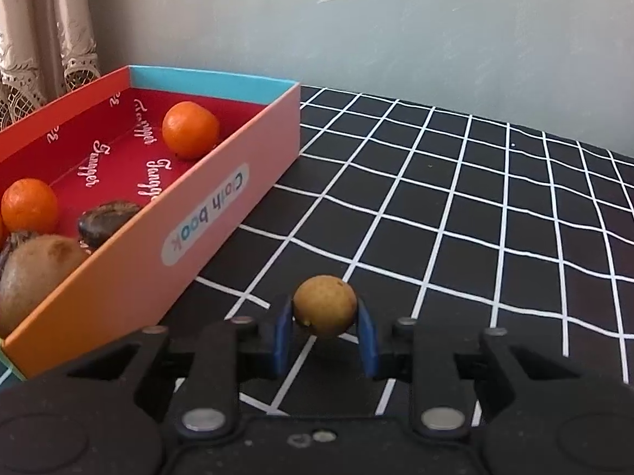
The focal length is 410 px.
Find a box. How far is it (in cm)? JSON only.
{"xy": [96, 145], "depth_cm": 29.9}
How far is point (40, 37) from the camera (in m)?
0.468
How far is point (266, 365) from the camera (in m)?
0.091
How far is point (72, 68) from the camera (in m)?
0.507
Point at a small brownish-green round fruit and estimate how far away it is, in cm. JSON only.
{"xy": [323, 302], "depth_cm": 13.1}
